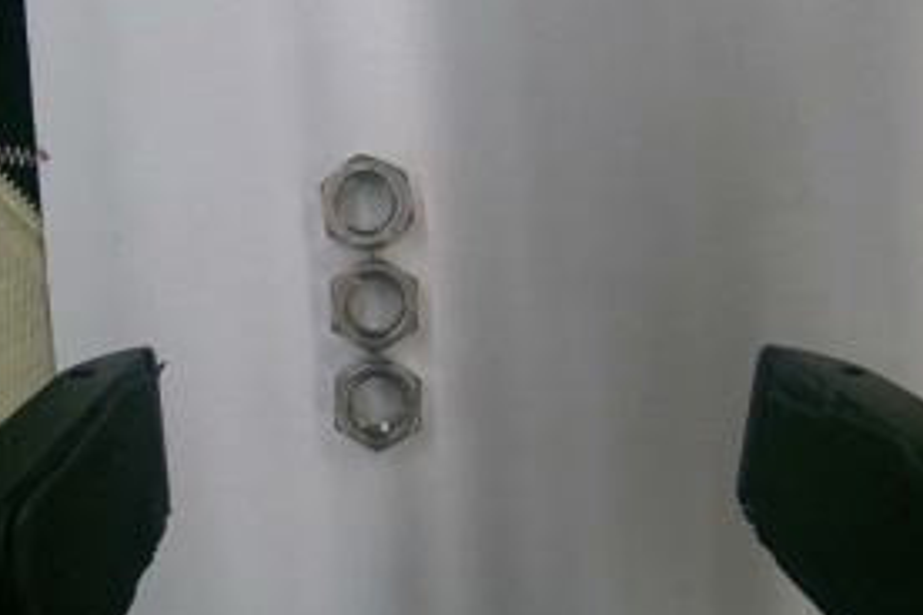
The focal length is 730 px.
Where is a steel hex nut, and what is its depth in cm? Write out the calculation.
Pixel: (376, 279)
Edge pixels: (374, 259), (374, 349)
Apparent size = 349 - 259 = 90 px
True size ≈ 2.2 cm
Distance from the camera = focal length · true size / apparent size = 730 · 2.2 / 90 = 17.8 cm
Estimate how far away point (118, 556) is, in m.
0.08
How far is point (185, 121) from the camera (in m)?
0.18
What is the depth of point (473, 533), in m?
0.18
